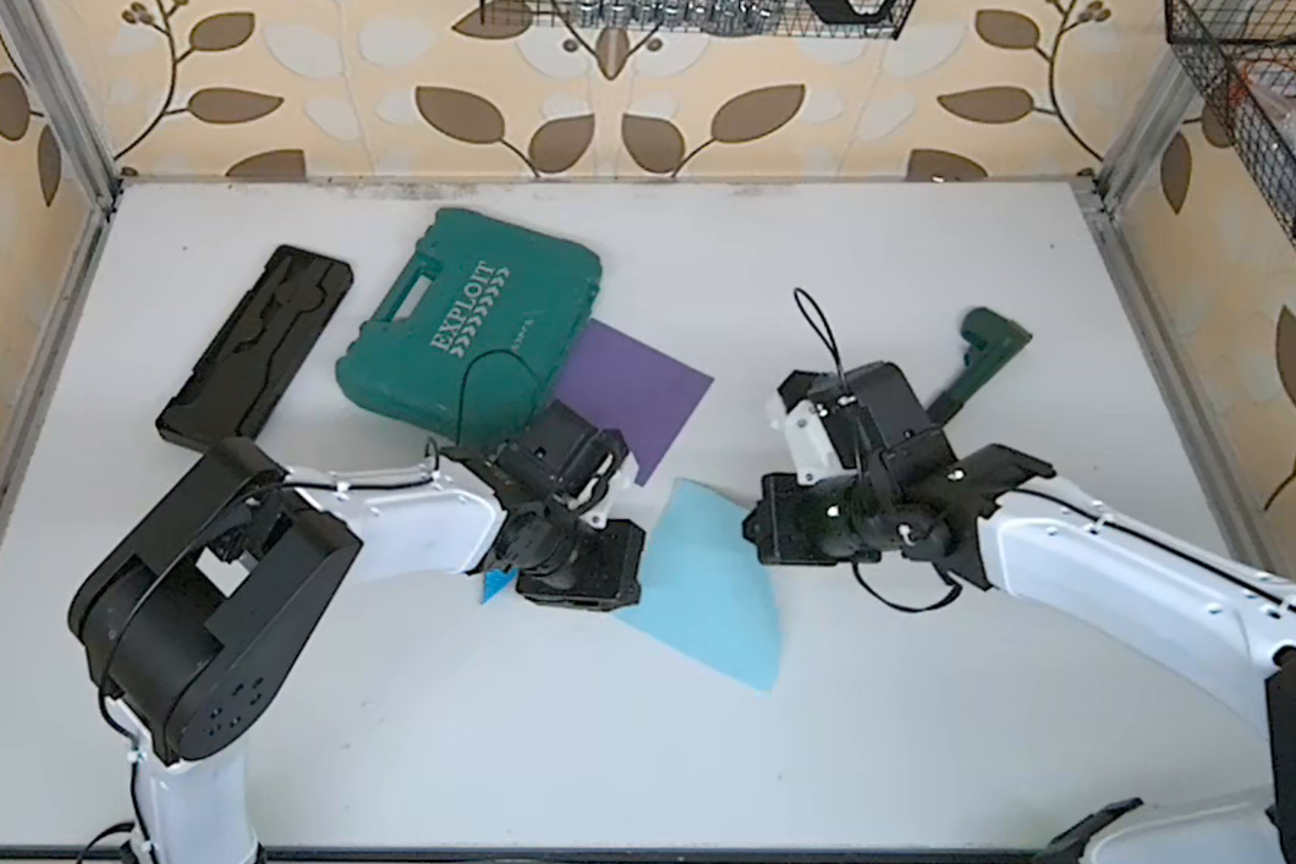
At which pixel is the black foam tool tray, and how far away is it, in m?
(237, 387), 1.037 m
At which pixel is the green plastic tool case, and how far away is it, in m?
(475, 335), 1.029 m
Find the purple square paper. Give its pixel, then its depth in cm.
(616, 381), 109.5 cm
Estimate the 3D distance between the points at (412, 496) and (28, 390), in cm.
68.6
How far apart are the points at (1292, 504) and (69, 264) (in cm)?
128.6
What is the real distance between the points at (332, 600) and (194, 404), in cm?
55.5
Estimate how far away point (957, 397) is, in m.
1.025
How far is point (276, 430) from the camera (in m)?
1.029
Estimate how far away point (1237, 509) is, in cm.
100.9
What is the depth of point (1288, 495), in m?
0.983
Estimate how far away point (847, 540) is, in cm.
74.6
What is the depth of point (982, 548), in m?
0.615
